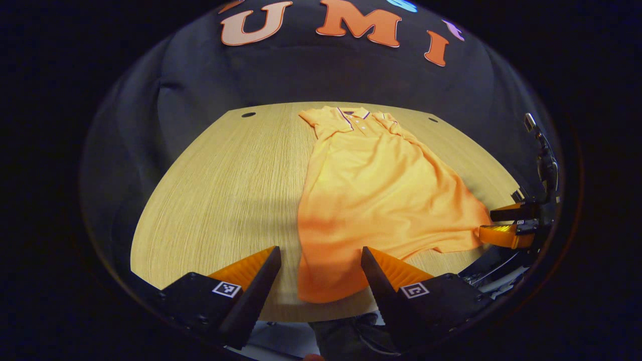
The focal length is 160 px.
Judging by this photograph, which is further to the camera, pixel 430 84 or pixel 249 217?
pixel 430 84

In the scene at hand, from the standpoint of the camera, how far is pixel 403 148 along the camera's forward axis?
33.4 centimetres

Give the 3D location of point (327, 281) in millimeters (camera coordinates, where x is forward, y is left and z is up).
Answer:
(139, -7, -114)

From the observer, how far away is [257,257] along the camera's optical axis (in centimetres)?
11.8

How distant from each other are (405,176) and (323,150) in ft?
0.542

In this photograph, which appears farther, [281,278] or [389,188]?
[389,188]

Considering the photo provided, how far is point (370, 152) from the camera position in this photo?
1.055 feet

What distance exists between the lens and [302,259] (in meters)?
0.157

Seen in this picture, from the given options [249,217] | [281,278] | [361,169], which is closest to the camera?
[281,278]

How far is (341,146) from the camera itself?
332 millimetres

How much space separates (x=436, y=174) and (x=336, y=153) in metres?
0.215

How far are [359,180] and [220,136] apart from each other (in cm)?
40.8

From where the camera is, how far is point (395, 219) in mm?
197

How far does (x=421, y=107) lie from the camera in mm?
674

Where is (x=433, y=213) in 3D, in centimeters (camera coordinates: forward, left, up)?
(19.9, -17.4, -5.2)

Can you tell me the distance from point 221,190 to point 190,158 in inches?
7.82

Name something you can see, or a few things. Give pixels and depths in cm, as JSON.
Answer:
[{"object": "pale wooden table", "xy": [215, 190], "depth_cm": 23.1}, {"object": "orange short-sleeved polo shirt", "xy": [373, 190], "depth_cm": 23.7}]

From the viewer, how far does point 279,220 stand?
19.7cm
